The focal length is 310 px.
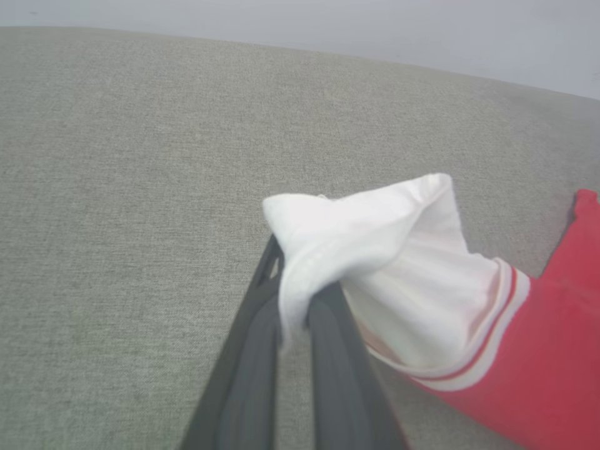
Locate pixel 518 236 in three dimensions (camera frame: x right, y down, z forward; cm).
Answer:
(17.8, 0.9, 24.1)

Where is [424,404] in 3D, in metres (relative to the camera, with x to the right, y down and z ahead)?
(0.071, 0.103, 0.173)

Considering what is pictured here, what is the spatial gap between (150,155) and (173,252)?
8.8cm

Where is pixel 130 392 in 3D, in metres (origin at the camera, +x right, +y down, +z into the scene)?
(-0.084, 0.083, 0.153)

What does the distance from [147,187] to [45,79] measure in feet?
0.585

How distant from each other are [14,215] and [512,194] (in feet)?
1.248

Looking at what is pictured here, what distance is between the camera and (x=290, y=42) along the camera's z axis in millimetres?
545

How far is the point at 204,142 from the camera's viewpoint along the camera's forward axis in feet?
0.810

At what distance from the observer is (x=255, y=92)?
30.0 cm

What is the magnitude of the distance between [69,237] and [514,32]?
77.2 cm

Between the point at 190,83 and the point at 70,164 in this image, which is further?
the point at 190,83

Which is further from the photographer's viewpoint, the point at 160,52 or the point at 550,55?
the point at 550,55

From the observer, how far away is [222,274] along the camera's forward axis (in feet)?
0.621

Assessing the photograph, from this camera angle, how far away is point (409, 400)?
0.172 metres

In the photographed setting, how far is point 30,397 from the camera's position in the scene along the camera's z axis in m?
0.145

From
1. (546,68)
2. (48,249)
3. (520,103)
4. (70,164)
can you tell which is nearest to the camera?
(48,249)

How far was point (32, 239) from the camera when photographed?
183mm

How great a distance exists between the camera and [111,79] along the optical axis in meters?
0.284

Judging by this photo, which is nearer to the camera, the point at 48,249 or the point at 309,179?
the point at 48,249

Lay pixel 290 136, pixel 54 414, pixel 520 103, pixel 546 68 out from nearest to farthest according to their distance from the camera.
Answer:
pixel 54 414 → pixel 290 136 → pixel 520 103 → pixel 546 68

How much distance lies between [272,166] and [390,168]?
102mm

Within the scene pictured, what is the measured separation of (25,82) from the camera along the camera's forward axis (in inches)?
10.54

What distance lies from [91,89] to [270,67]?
0.582 feet
